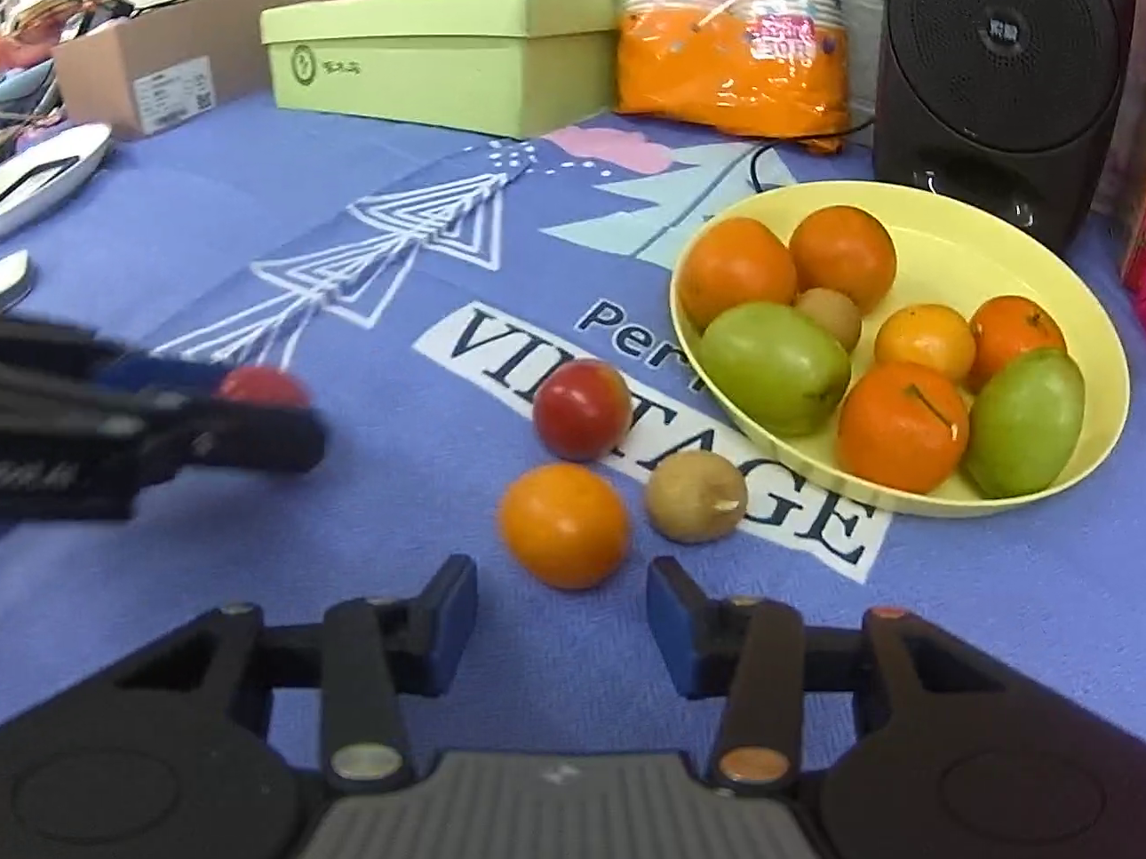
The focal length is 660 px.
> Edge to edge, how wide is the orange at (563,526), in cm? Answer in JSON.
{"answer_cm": 3}
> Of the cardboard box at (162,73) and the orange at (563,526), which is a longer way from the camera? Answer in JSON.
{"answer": "cardboard box"}
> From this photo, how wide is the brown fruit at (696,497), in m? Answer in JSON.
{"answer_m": 0.03}
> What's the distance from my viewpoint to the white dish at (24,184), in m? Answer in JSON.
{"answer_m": 0.46}
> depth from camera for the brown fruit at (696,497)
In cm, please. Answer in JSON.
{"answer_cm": 17}
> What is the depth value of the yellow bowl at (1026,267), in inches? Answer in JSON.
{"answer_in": 9}
